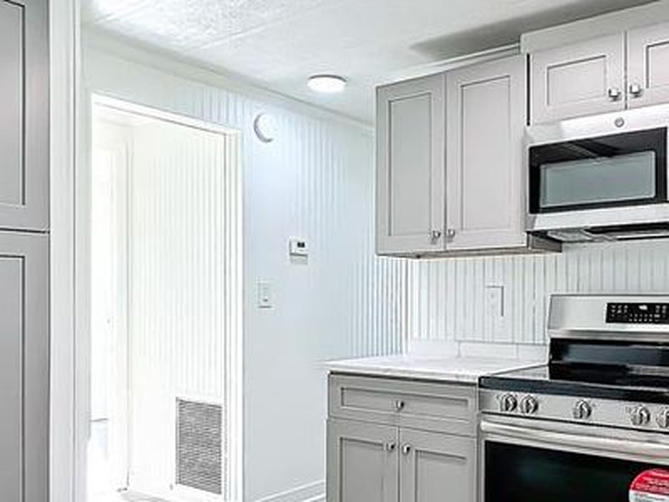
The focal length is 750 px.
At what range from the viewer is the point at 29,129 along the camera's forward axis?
99.3 inches

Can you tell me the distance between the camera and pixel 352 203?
4836 millimetres

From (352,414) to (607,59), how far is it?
1.72 meters

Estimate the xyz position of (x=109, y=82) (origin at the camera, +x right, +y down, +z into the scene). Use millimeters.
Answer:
(-973, -734, 3576)

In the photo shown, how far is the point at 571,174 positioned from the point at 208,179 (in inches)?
87.8

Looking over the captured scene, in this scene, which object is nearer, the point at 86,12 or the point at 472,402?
the point at 472,402

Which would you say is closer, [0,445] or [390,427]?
[0,445]

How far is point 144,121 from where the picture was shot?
4.84 m

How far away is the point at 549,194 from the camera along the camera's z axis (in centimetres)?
284

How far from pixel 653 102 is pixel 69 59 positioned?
199 cm

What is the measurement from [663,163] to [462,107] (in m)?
0.92

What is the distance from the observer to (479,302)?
347 centimetres

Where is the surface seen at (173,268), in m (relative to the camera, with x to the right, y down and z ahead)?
(-0.91, 0.12, 4.57)

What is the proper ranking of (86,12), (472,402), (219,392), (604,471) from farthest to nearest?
(219,392) > (86,12) > (472,402) > (604,471)

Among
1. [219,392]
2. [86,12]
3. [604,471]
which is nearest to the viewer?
[604,471]

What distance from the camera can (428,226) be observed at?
324cm

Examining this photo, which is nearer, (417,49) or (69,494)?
(69,494)

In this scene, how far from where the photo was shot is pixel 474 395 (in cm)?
272

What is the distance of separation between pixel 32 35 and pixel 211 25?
94 cm

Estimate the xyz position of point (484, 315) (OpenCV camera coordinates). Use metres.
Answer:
(0.71, 0.31, 3.44)

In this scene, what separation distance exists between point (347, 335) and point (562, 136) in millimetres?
2325

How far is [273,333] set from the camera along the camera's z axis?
4.26 m

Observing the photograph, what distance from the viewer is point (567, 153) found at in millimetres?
2780
